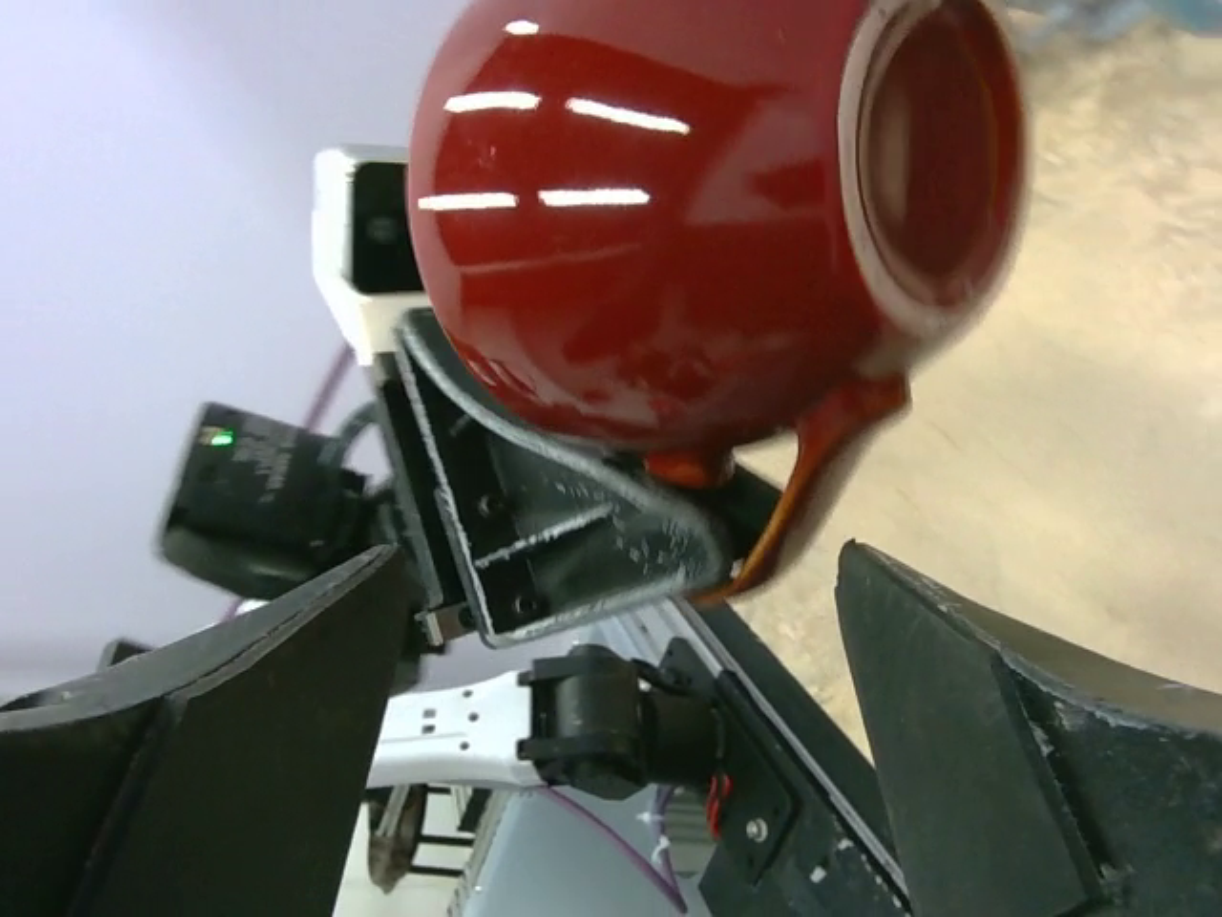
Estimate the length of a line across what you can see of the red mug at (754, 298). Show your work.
True span: about 10.0 cm
Endpoints: (432, 298), (990, 298)
Span in the image = 990 - 432 = 558 px
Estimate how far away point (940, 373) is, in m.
0.454
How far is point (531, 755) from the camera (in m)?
0.460
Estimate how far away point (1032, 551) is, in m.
0.371
